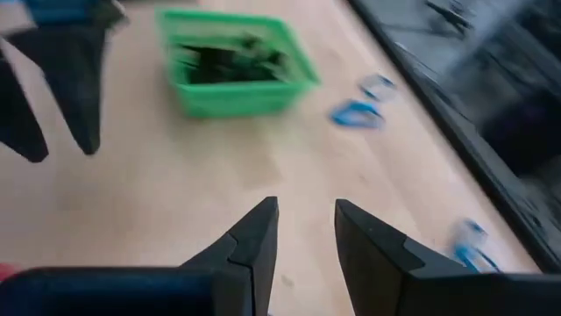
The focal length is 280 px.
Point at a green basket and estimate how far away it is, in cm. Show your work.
Position in the image: (189, 27)
Edges: (166, 63), (307, 58)
Apparent size = sqrt((307 - 166)^2 + (63 - 58)^2) = 141 px
Physical size: about 15.2 cm
Depth = focal length * physical size / apparent size = 280 * 15.2 / 141 = 30.2 cm
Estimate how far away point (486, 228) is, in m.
0.365
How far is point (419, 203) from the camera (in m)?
0.348
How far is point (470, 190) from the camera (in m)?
0.394
